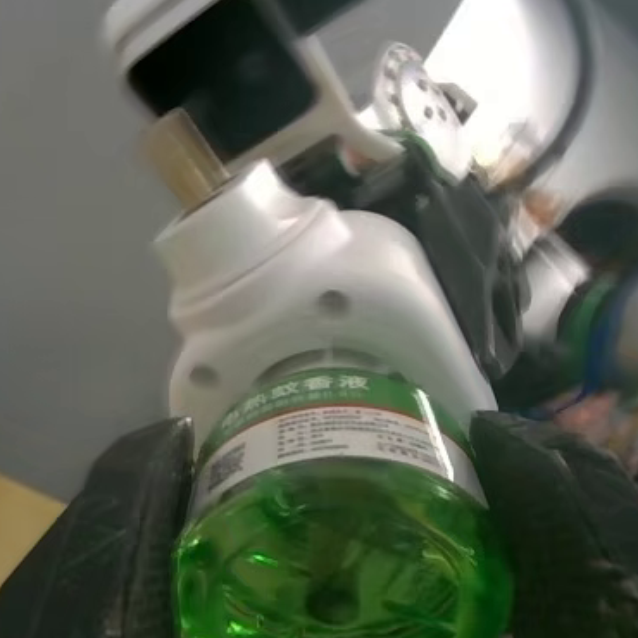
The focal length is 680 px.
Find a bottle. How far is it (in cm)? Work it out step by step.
Pixel: (344, 578)
Edge pixels: (178, 541), (495, 541)
Span in pixels = 495 − 178 = 317 px
Actual span ≈ 3.8 cm
Distance from the camera = focal length × actual span / span in pixels = 680 × 3.8 / 317 = 8.2 cm
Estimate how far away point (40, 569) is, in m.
0.07
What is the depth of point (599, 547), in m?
0.06
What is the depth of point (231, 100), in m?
0.16
